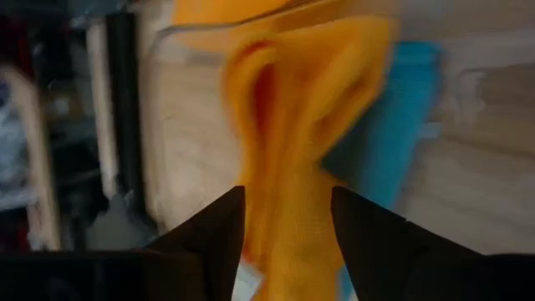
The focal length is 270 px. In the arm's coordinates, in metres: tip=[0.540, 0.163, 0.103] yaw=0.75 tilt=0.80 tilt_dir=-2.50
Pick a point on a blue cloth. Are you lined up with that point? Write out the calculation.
Blue cloth: at (393, 125)
Going straight down, the gripper lands at: (303, 195)
Error right in the image ≈ 0.005 m
Error up in the image ≈ 0.020 m
Image right, in the arm's axes = (cos(yaw), sin(yaw)) = (cos(0.75), sin(0.75)) = (0.732, 0.682)
Image up, in the arm's axes = (-sin(yaw), cos(yaw)) = (-0.682, 0.732)
Move = error right * image right + error up * image up = 0.005 * (0.732, 0.682) + 0.020 * (-0.682, 0.732) = (-0.010, 0.018) m
Target = tip + move = (0.540, 0.163) + (-0.010, 0.018) = (0.530, 0.181) m
Distance to move = sqrt((-0.010)^2 + 0.018^2) = 0.021 m
Lined up (within 0.02 m)? 0.021 >= 0.02, so no
